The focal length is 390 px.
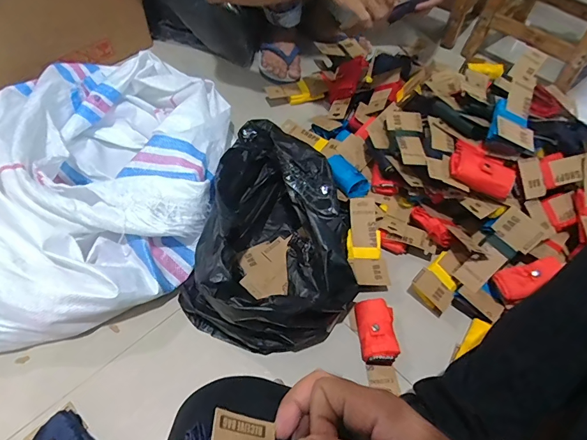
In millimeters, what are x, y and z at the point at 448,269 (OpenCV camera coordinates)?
(279, 89, 714)

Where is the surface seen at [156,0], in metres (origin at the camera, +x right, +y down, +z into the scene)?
(-0.372, -0.591, 1.042)

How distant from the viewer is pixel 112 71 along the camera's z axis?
0.848 meters

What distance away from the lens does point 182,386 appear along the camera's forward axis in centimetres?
58.4

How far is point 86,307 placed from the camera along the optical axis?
0.564 meters

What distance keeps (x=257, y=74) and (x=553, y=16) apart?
92.4 cm

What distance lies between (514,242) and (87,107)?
2.796ft

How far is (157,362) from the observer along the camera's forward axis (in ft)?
1.984

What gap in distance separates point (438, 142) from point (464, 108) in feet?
0.275

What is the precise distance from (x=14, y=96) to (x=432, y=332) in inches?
37.44

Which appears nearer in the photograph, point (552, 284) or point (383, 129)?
point (552, 284)

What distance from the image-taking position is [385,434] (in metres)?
0.243

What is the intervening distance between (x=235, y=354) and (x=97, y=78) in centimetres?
66.0

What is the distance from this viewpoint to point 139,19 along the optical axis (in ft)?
3.454

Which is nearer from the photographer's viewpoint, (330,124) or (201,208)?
(201,208)

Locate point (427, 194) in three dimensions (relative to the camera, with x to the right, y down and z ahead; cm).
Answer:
(24.8, -4.8, 73.8)

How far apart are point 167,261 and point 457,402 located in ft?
1.564

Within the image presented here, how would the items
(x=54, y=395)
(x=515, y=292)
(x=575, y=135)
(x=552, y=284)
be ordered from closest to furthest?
1. (x=552, y=284)
2. (x=54, y=395)
3. (x=515, y=292)
4. (x=575, y=135)

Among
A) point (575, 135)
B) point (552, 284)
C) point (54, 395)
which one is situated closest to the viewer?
point (552, 284)

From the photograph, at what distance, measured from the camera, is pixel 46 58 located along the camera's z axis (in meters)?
0.907

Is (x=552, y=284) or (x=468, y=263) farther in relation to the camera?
(x=468, y=263)

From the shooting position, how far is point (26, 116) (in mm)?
666

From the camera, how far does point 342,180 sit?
782mm
